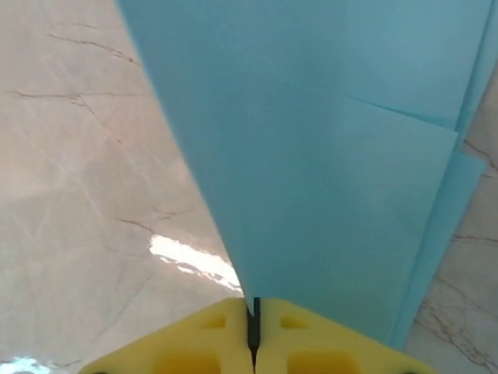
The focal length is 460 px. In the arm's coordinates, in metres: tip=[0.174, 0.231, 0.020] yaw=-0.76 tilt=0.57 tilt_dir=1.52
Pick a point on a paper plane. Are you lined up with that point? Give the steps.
Paper plane: pixel (324, 80)
Where the gripper would land: (277, 302)
Gap right in the picture ≈ 0.011 m
Gap up in the picture ≈ 0.049 m
Picture right, in the arm's axes = (cos(yaw), sin(yaw)) = (cos(-0.76), sin(-0.76)) = (0.725, -0.689)
Picture up, in the arm's axes = (-sin(yaw), cos(yaw)) = (0.689, 0.725)
Move = gap right × picture right + gap up × picture up = 0.011 × (0.725, -0.689) + 0.049 × (0.689, 0.725) = (0.042, 0.028) m
Goal = tip + move = (0.174, 0.231) + (0.042, 0.028) = (0.216, 0.259) m
Distance to move = √(0.042² + 0.028²) = 0.050 m
Lined up (within 0.02 m)? 0.050 ≥ 0.02, so no
